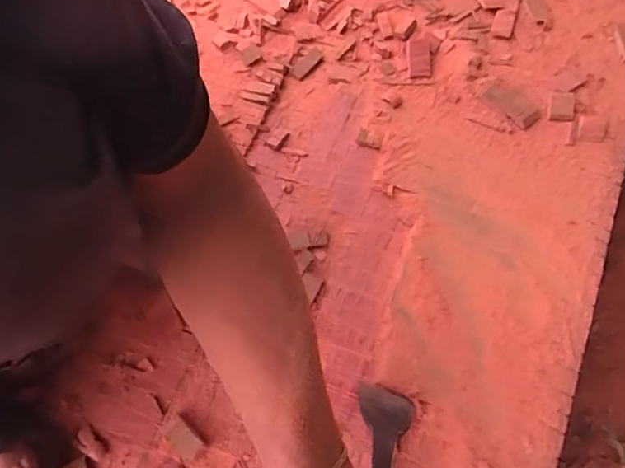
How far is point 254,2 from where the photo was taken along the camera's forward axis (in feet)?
2.108

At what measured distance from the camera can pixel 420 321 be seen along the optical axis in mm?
488

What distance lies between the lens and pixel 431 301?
0.494 metres

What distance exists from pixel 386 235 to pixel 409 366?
135 mm

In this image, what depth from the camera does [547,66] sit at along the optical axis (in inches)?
23.24

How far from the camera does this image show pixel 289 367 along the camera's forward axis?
0.973 ft

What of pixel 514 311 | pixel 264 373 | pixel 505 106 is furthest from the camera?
pixel 505 106

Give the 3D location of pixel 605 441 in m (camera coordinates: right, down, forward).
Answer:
(0.760, 0.536, 1.302)

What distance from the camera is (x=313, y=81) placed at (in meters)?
0.605

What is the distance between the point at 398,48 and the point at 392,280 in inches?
11.25

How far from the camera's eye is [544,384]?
46.0 cm

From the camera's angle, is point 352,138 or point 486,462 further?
point 352,138

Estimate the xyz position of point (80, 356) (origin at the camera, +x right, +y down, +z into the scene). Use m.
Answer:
(-0.222, 0.117, 0.495)

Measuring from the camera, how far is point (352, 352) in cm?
48.9

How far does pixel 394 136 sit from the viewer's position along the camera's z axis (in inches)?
22.10

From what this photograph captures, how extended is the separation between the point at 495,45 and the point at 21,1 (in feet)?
1.856

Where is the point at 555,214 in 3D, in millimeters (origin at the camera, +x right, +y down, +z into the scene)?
(253, -20, 520)

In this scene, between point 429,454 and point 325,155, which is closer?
point 429,454

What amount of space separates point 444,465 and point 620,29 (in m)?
0.551

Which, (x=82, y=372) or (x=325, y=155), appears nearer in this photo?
(x=82, y=372)

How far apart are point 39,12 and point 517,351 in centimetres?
45.5

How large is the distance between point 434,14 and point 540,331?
0.398 metres

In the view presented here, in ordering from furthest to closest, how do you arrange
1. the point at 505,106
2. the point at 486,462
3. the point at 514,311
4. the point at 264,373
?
the point at 505,106, the point at 514,311, the point at 486,462, the point at 264,373
